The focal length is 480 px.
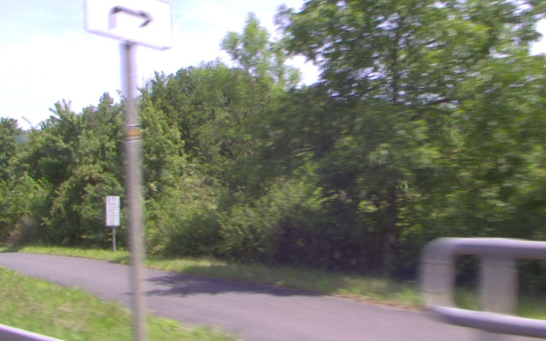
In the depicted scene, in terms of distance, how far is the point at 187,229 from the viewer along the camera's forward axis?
14043 mm

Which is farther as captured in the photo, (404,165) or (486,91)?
(404,165)

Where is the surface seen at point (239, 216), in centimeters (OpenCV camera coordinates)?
(-79, 108, 1181)

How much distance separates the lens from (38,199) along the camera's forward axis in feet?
82.8

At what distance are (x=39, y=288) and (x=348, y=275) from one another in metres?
5.24

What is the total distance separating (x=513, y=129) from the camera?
6567 millimetres

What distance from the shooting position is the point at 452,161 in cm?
915

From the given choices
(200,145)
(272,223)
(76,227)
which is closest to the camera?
(272,223)

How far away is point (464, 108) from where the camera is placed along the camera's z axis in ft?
25.1

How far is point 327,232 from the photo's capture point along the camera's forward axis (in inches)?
340

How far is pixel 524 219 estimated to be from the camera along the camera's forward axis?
672 cm

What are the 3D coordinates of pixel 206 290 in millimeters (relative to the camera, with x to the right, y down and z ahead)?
(-1098, 1932, 8093)

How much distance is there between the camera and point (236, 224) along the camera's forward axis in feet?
39.2

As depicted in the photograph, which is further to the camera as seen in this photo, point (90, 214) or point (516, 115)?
point (90, 214)

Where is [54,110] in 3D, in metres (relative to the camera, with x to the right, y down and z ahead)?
(-9.72, -2.50, 22.96)

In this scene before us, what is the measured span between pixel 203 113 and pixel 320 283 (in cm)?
3509

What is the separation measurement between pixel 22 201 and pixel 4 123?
2156 inches

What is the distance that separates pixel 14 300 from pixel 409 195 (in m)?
8.06

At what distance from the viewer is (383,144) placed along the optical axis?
7316mm

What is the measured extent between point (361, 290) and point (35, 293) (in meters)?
4.94

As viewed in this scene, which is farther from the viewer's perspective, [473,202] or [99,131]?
[99,131]

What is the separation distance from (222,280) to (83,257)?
792cm

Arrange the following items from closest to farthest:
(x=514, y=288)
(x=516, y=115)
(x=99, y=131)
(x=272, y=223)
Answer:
(x=516, y=115) → (x=514, y=288) → (x=272, y=223) → (x=99, y=131)
